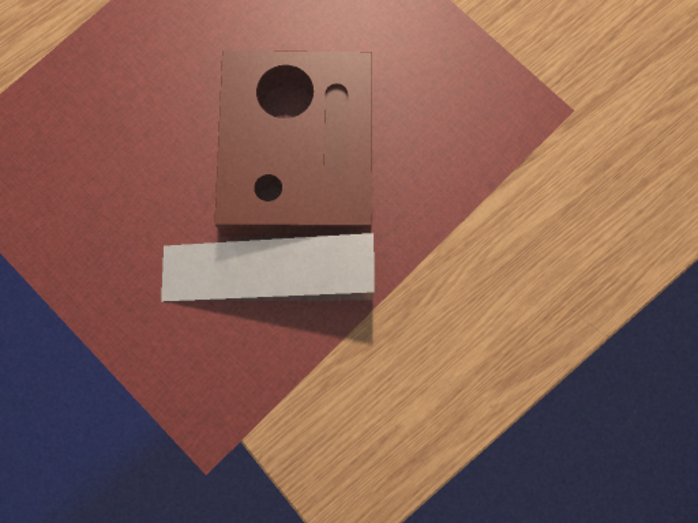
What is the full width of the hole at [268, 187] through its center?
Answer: 0.9 inches
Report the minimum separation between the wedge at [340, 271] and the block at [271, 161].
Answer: 0.3 inches
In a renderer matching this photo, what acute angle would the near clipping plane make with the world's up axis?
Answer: 78 deg
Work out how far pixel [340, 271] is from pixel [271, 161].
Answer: 4.3 inches
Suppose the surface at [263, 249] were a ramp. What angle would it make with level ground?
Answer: 13 deg
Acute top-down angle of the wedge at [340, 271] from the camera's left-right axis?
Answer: 0 deg
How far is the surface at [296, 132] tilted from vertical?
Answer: 90 deg
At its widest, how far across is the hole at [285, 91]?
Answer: 1.9 inches
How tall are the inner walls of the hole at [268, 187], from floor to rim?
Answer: 1.3 inches
